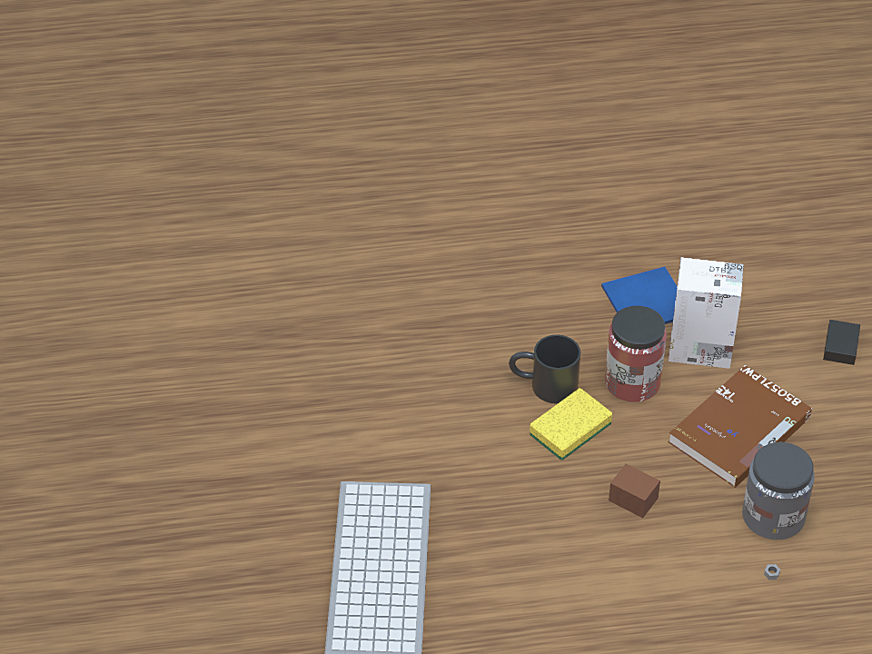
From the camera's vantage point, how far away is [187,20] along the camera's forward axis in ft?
12.131

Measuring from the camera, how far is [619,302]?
3.214 m

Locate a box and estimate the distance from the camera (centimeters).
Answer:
[841, 341], 313.6 centimeters

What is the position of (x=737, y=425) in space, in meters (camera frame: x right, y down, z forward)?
(0.442, 0.145, 3.024)

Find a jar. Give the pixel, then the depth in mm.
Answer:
[635, 353], 2999 mm

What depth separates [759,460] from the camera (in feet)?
9.361

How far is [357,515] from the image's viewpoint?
2.920 m

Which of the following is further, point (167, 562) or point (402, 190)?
point (402, 190)

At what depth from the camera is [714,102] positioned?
3.545m

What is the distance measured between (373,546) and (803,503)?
1.970 ft

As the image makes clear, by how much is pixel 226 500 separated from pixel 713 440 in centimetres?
71.2

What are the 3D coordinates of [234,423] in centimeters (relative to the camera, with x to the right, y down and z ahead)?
(-29.8, 14.4, 305.6)

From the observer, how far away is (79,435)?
9.976 feet

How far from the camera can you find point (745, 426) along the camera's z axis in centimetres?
302.3

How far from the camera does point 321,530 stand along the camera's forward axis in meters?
2.921

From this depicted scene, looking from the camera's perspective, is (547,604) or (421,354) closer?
(547,604)

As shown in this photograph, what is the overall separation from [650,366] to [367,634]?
0.594m

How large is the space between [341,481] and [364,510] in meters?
0.063

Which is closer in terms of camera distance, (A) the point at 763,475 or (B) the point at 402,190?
(A) the point at 763,475
